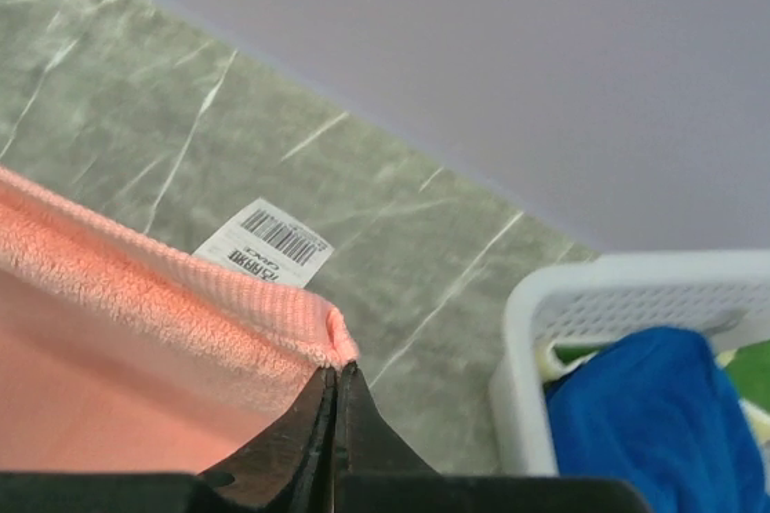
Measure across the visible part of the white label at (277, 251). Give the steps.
True size ~ 6.7 cm
Edge pixels: (224, 225), (316, 271)
Size in the image = sqrt((316 - 224)**2 + (271 - 225)**2) = 103 px
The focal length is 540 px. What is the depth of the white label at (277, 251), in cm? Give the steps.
Depth = focal length * true size / size in the image = 540 * 6.7 / 103 = 35.1 cm
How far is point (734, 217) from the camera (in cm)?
34.0
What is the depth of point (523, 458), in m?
0.247
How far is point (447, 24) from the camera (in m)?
0.311
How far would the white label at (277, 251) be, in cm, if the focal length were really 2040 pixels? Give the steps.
Depth = focal length * true size / size in the image = 2040 * 6.7 / 103 = 132.7 cm
